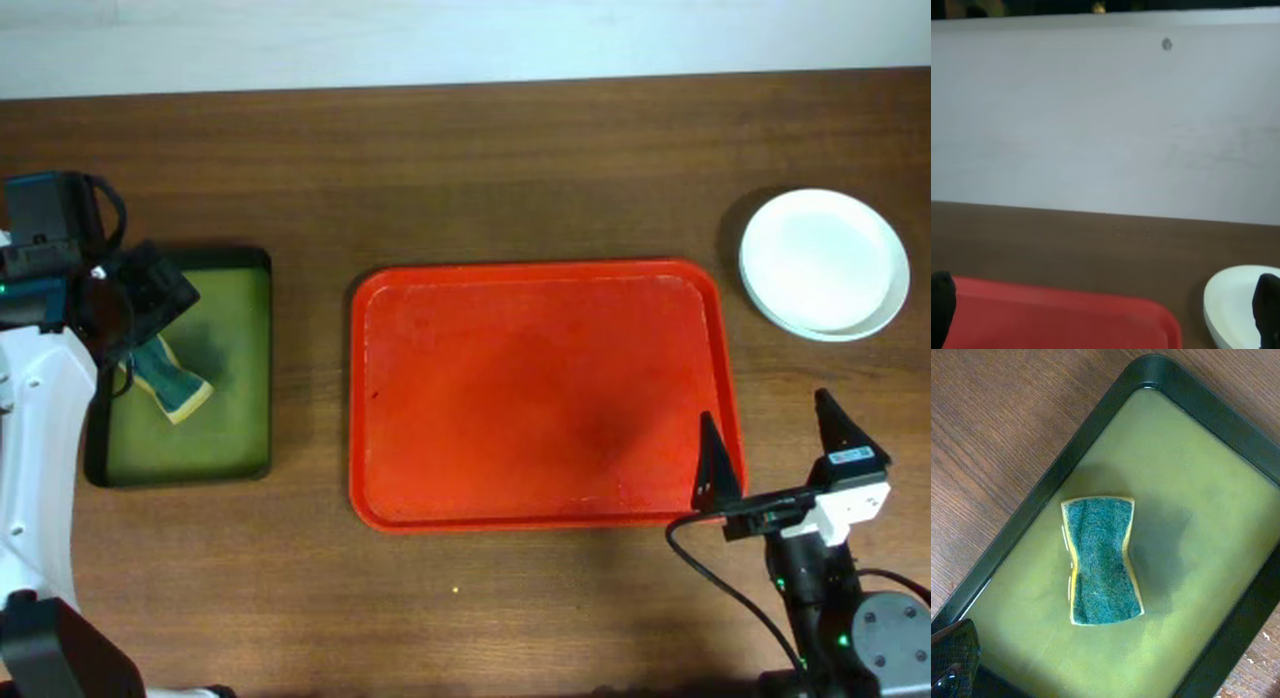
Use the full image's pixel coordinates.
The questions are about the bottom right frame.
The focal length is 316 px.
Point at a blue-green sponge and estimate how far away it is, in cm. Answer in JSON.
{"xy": [1103, 561], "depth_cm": 22.5}
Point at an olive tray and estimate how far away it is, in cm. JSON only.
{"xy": [1212, 523], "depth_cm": 26.1}
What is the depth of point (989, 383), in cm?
24.7
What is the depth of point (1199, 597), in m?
0.260
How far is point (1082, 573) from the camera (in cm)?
22.4
